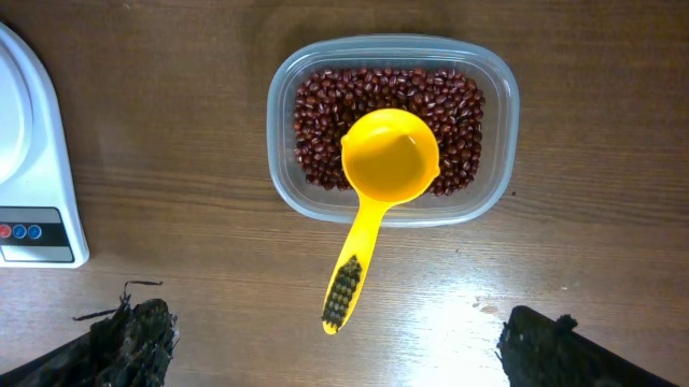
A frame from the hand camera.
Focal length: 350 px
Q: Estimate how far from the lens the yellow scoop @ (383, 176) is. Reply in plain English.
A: 236 mm from the camera.
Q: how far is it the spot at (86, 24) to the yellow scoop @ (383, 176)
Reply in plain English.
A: About 280 mm apart.
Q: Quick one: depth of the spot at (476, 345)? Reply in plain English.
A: Looks like 337 mm.
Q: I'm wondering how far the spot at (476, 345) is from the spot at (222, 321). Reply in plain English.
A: About 250 mm apart.
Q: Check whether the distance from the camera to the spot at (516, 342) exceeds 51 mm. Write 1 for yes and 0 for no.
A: 1
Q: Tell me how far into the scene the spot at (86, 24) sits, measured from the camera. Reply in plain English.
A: Roughly 289 mm from the viewpoint.
